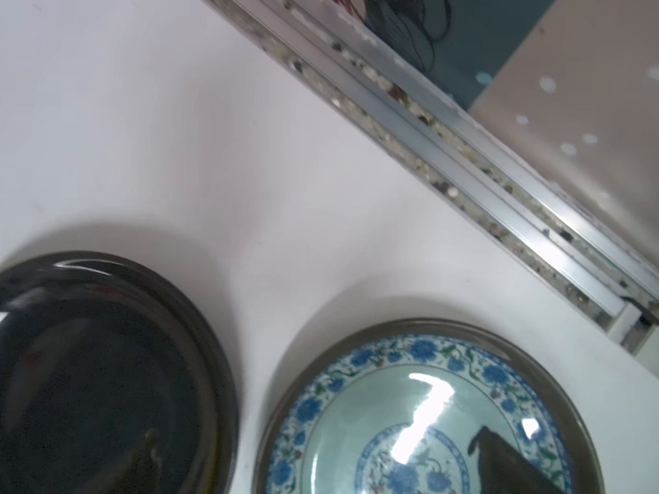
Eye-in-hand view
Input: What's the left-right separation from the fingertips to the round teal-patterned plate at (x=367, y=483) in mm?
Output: 23 mm right
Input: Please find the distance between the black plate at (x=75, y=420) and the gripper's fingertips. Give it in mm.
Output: ~140 mm
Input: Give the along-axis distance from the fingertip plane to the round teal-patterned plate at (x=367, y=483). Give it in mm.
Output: ~33 mm
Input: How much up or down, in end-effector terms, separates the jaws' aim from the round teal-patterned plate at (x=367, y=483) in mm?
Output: 69 mm down
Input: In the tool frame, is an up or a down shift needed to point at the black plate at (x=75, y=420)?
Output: down
